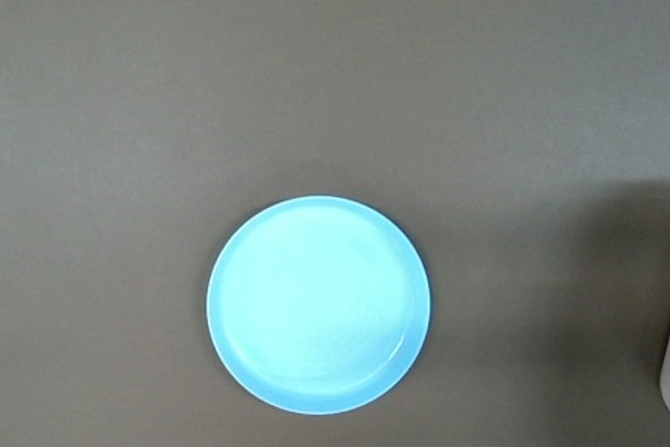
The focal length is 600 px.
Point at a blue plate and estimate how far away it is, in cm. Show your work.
Pixel: (319, 296)
Edges: (207, 305), (428, 305)
Span in the image = 428 - 207 = 221 px
Physical span: about 18.5 cm
Distance from the camera = focal length * physical span / span in the image = 600 * 18.5 / 221 = 50.2 cm
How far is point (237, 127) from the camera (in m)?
0.493
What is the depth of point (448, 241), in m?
0.499
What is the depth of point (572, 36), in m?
0.462
